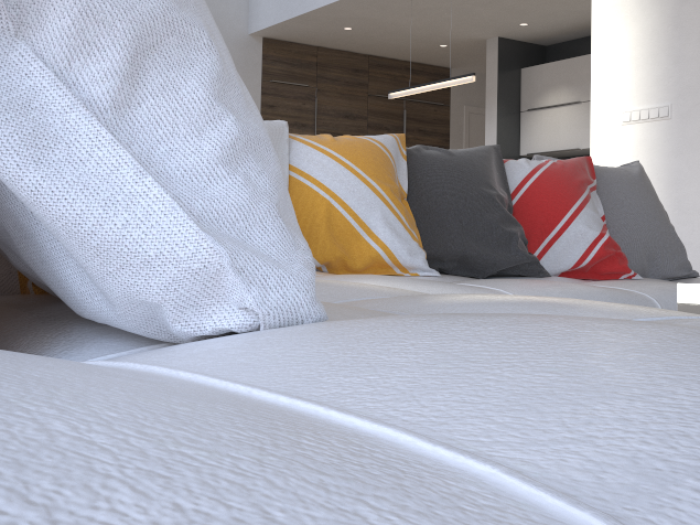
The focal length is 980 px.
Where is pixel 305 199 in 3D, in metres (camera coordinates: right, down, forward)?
(-0.11, -0.16, 2.44)

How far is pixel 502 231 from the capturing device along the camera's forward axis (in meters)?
2.70

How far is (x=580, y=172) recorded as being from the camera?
308 cm

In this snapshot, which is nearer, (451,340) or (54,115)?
(451,340)

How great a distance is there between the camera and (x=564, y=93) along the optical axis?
27.5 feet

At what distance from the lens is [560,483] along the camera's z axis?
0.23 meters

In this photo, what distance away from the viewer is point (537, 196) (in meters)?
2.92

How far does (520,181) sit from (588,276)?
0.34m

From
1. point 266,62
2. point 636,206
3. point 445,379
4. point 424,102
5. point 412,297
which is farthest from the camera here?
point 424,102

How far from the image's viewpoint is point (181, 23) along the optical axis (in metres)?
0.60

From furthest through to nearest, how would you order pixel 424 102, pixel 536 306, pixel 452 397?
pixel 424 102 > pixel 536 306 > pixel 452 397

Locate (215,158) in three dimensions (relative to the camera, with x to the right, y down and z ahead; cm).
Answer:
(-8, -6, 59)

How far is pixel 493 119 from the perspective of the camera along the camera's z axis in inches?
343

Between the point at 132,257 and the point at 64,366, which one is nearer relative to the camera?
the point at 64,366

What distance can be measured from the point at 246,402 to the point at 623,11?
210 inches

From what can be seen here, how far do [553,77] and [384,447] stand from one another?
858 centimetres

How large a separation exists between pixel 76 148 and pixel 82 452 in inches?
14.9

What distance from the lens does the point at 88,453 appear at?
0.19m

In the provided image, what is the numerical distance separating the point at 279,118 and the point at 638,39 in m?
4.39

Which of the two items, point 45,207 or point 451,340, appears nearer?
point 451,340

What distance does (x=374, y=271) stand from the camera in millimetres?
2479

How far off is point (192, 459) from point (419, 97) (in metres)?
9.87

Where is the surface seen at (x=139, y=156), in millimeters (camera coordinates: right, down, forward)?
(-124, -62, 567)
